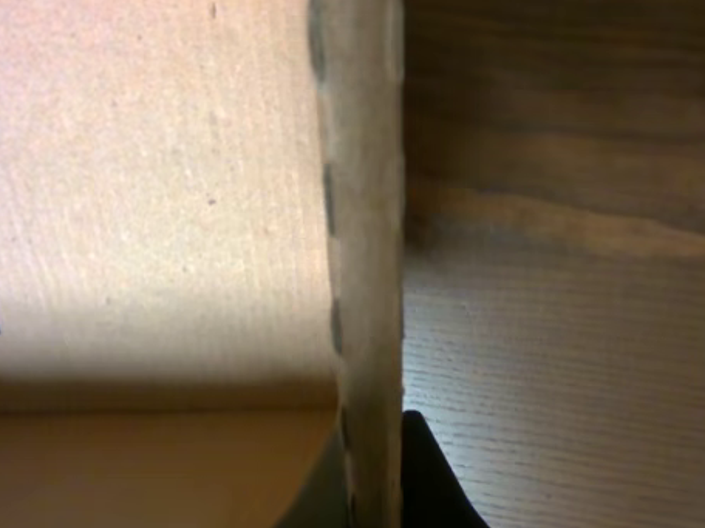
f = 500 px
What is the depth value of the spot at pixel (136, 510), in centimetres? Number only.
14.2
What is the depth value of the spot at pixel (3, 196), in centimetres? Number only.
15.7
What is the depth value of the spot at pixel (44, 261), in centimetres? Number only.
16.3
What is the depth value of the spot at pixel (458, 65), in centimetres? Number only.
19.7
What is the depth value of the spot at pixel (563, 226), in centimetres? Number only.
19.8
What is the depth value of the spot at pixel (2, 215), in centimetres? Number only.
15.9
